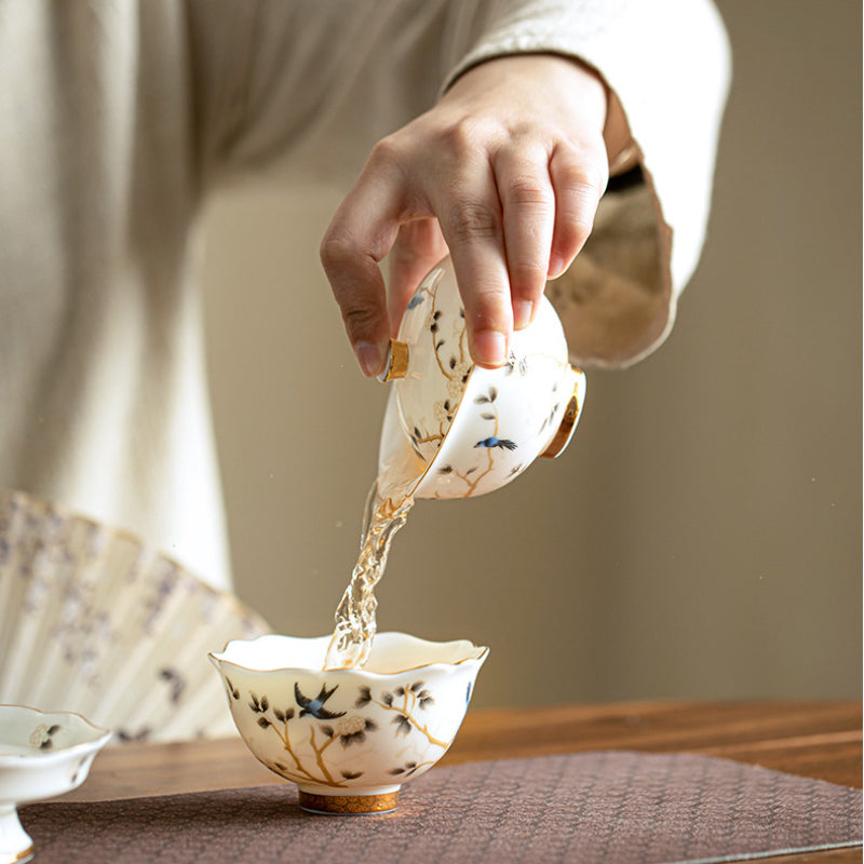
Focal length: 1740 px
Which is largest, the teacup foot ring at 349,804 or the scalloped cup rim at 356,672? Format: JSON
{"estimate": "scalloped cup rim"}
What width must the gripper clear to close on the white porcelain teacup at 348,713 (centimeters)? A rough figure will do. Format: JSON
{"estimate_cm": 8}
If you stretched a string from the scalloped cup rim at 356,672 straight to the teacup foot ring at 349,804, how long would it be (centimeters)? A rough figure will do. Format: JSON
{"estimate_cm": 5}
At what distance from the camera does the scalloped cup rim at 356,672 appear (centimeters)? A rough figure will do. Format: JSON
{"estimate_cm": 57}
